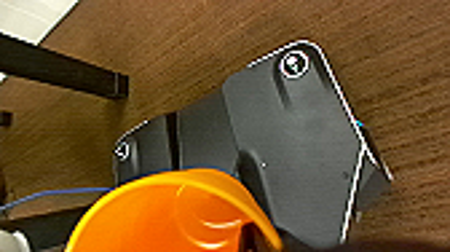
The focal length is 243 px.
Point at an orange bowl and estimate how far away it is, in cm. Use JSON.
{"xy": [167, 215], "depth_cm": 15.4}
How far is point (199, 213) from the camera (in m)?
0.157
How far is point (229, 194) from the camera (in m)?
0.112
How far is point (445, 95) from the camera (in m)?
0.523
